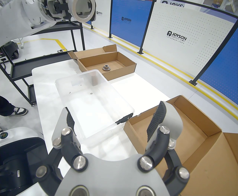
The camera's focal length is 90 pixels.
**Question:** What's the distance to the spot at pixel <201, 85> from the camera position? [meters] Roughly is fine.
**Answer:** Close to 1.72 meters.

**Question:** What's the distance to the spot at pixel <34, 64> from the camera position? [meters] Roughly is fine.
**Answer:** Close to 1.13 meters.

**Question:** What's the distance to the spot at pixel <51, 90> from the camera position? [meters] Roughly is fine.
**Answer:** Close to 0.47 meters.

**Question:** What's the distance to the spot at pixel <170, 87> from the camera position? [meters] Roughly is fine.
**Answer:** Close to 1.63 meters.

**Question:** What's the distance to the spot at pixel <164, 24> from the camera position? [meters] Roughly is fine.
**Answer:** Close to 1.64 meters.

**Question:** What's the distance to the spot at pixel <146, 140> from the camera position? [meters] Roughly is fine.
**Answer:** Close to 0.33 meters.

